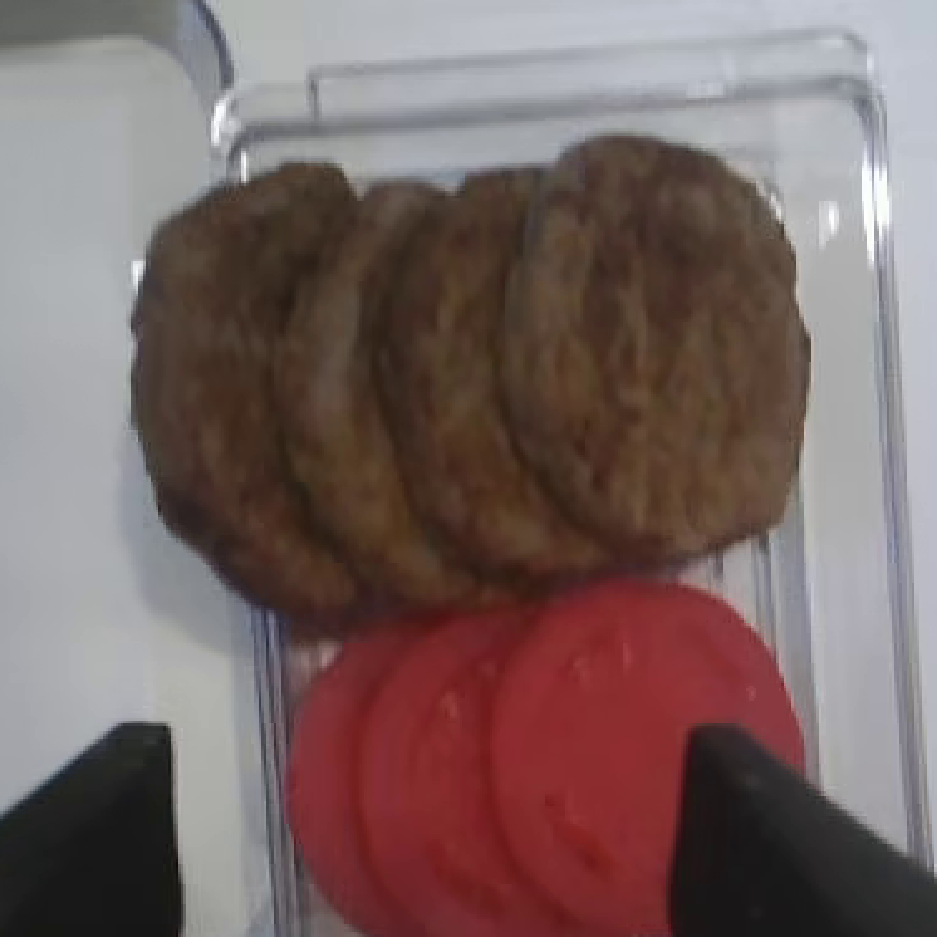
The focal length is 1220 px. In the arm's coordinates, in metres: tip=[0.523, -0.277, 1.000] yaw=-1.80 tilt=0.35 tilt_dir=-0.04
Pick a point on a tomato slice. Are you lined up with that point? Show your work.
Tomato slice: at (634, 664)
Where the gripper would land: (465, 662)
Gap right in the picture: about 0.036 m
Gap up in the picture: about -0.002 m
Picture right, in the arm's axes = (cos(yaw), sin(yaw)) = (cos(-1.80), sin(-1.80)) = (-0.227, -0.974)
Picture up, in the arm's axes = (-sin(yaw), cos(yaw)) = (0.974, -0.227)
Move = gap right * picture right + gap up * picture up = 0.036 * (-0.227, -0.974) + (-0.002) * (0.974, -0.227) = (-0.010, -0.035) m
Target = tip + move = (0.523, -0.277) + (-0.010, -0.035) = (0.513, -0.312) m
Distance to move = sqrt((-0.010)^2 + (-0.035)^2) = 0.036 m
Lined up (within 0.02 m)? 0.036 >= 0.02, so no
